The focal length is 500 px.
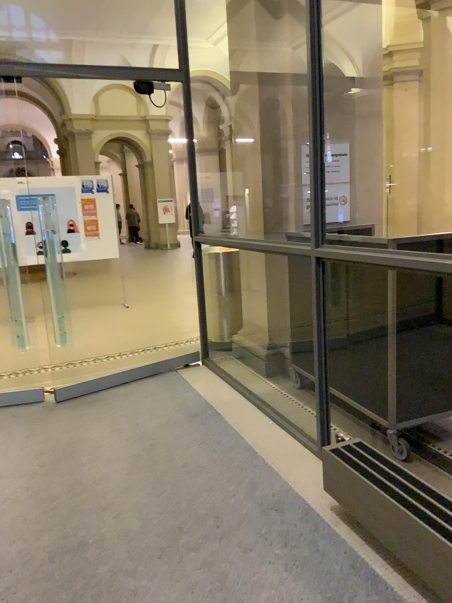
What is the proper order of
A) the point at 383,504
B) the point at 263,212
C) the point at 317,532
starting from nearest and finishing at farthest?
the point at 383,504 < the point at 317,532 < the point at 263,212

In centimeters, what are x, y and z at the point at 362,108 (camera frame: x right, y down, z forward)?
(112, -152, 407)

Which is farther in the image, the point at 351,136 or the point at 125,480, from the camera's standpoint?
the point at 351,136

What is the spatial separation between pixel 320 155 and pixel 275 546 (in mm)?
1733

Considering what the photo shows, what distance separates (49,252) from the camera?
3.60 m

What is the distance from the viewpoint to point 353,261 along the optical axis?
7.23 feet

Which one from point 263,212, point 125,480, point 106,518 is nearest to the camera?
point 106,518

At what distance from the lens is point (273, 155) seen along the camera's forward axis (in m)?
3.81

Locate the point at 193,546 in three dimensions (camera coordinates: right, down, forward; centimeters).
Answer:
(-13, 104, 206)

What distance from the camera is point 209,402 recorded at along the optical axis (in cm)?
361

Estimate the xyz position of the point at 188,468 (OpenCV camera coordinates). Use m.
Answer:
(-0.20, 0.94, 2.69)

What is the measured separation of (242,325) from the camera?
4.58m

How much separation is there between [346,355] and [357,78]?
2303 millimetres

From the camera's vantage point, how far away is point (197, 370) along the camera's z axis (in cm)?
437

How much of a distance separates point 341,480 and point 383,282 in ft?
3.55

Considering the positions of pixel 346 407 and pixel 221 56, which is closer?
pixel 346 407

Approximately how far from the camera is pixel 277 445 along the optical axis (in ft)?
9.47

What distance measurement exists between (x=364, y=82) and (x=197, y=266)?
2021 millimetres

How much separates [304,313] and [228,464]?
4.43 feet

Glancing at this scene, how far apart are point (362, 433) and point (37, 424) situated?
215cm

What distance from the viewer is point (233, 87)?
4211mm

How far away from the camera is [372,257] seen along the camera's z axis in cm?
210

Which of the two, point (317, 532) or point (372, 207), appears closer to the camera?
point (317, 532)
